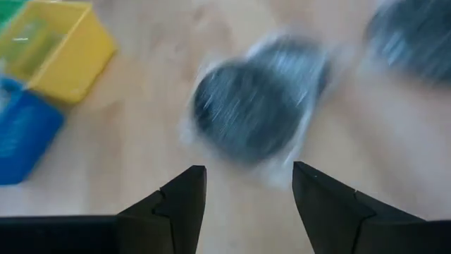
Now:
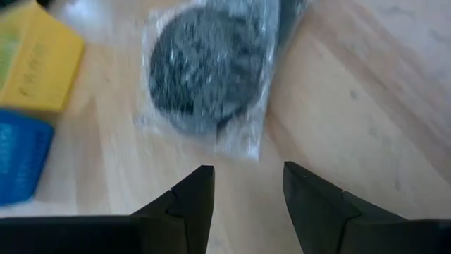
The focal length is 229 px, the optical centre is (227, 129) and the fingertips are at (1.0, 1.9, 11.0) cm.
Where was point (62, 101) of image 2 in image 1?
[81, 95]
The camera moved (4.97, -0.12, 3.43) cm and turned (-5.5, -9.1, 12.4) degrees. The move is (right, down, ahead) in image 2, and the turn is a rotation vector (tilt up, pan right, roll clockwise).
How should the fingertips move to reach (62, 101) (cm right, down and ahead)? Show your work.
Same point in image 1: (81, 95)
Lens distortion: small
Without the rotation = (81, 95) rotated by (5.5, 9.1, -12.4) degrees = (121, 102)
Parallax in x = 121 − 62 = 59 px
Pixels from centre = 121 − 227 = -106 px
Depth = (focal length × move right − pixels from centre × move ahead) ÷ parallax = (229 × 4.97 − (-106) × 3.43) ÷ 59 = (1138.13 − (-363.58)) ÷ 59 = 1501.71 ÷ 59 = 25.5 cm
Right of the camera ≈ -18.6 cm
Down from the camera ≈ -3.1 cm
From the fingertips = (right, down, depth) − fingertips = (-18.6, -3.1, 25.5) − (1.0, 1.9, 11.0) = (-19.6, -5.0, 14.5) cm
Between the fingers? no
